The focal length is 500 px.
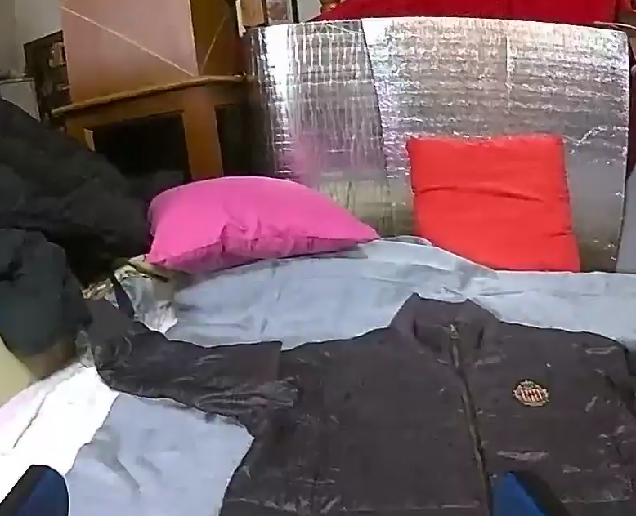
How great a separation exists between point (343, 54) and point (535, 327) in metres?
0.825

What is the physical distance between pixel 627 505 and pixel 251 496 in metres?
0.369

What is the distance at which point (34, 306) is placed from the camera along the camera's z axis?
62.4cm

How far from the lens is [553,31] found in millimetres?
1050

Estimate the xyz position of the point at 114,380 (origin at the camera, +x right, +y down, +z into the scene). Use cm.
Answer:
(-30.2, 17.6, 68.3)

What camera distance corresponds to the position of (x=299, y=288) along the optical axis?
2.895ft

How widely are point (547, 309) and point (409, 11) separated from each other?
0.791 metres

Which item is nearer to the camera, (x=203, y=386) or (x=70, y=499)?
(x=70, y=499)

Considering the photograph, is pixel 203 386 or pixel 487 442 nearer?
pixel 487 442

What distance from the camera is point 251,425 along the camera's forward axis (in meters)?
0.536

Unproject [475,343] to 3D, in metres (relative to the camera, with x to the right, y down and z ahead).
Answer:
(0.224, 0.116, 0.678)

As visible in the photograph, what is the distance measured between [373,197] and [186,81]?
560mm

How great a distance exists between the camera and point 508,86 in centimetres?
113.9

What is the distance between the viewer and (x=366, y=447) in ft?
1.631

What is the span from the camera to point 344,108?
1246 millimetres

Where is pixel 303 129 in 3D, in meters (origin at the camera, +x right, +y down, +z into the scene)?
(-0.034, -0.337, 1.282)

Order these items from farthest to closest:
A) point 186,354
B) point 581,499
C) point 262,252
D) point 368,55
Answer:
point 368,55 > point 262,252 > point 186,354 > point 581,499

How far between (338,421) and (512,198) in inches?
30.40

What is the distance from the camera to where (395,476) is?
0.451 meters

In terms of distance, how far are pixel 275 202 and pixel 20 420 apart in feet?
1.789

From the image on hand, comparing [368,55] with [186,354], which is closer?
[186,354]

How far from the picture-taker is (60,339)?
658 millimetres

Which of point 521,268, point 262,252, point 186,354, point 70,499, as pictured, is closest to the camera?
point 70,499
